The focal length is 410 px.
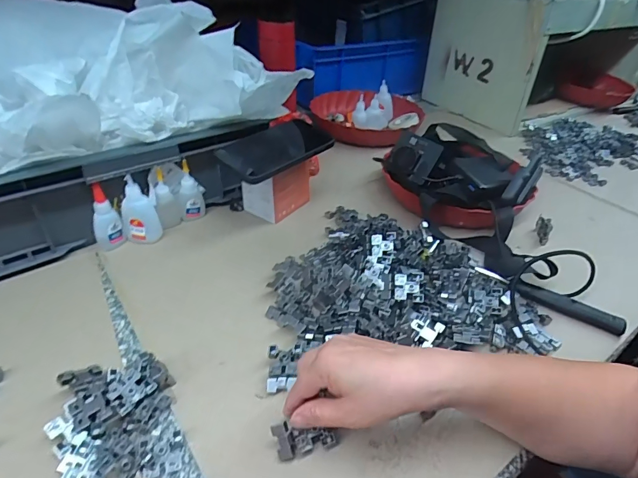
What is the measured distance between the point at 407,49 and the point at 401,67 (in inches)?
1.92

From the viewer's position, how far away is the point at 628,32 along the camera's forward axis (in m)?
1.01

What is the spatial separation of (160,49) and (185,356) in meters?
0.37

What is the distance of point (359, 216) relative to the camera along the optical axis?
2.040ft

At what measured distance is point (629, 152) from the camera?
875 mm

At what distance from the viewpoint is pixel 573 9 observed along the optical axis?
0.81 metres

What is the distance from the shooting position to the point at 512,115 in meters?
0.96

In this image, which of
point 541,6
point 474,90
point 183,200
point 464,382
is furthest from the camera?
point 474,90

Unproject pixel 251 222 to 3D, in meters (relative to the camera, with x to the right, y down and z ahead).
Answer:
(-0.098, -0.024, 0.621)

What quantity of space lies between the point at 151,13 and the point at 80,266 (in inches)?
13.06

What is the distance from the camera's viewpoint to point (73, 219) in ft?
1.75

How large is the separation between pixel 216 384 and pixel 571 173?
0.76 meters

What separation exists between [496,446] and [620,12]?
110.0 cm

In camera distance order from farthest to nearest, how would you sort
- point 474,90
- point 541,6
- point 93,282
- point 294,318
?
point 474,90 > point 541,6 > point 93,282 > point 294,318

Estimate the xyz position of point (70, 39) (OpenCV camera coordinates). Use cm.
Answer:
(-32.4, -26.2, 57.0)

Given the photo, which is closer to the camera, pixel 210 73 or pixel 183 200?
pixel 210 73

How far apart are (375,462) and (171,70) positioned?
19.81 inches

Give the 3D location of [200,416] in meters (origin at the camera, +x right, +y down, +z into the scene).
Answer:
(-0.103, 0.156, 0.371)

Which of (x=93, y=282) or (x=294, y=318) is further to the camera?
(x=93, y=282)

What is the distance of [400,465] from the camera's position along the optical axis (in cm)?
33.4

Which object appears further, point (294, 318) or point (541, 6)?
point (541, 6)

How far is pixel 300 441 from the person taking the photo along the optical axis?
0.34 m

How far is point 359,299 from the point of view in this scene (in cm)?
44.6
